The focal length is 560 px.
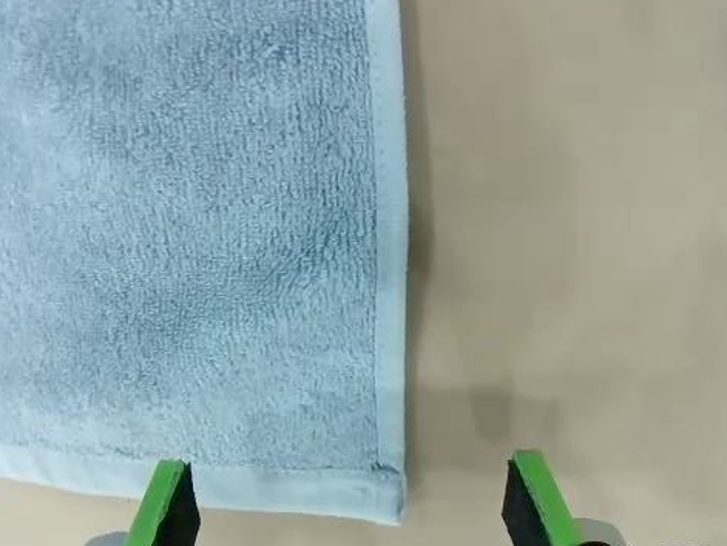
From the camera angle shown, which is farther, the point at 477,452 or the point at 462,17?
the point at 477,452

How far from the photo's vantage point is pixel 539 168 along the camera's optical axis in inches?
5.19

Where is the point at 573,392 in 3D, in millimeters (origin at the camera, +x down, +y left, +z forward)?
(33, -59, 147)

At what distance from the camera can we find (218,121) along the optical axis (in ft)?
0.443

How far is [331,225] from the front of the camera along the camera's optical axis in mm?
140

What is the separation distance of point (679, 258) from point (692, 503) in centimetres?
8.8

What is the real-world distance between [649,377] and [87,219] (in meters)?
0.166

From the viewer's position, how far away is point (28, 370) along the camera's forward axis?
0.533 feet

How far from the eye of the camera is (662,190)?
0.129m

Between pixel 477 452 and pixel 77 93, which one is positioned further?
pixel 477 452

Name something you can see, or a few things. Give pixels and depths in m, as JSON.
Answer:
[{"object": "bare table", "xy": [630, 167], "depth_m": 0.129}, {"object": "towel", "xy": [138, 198], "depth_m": 0.143}]

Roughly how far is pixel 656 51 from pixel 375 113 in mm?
73

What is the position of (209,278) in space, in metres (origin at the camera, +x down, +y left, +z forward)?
(0.001, 0.042, 0.148)

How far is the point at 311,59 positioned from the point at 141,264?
7.3 centimetres

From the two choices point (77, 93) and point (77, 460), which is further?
point (77, 460)

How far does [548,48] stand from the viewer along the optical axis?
12.3 cm

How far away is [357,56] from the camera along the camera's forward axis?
0.128m

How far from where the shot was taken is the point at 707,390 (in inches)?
5.64
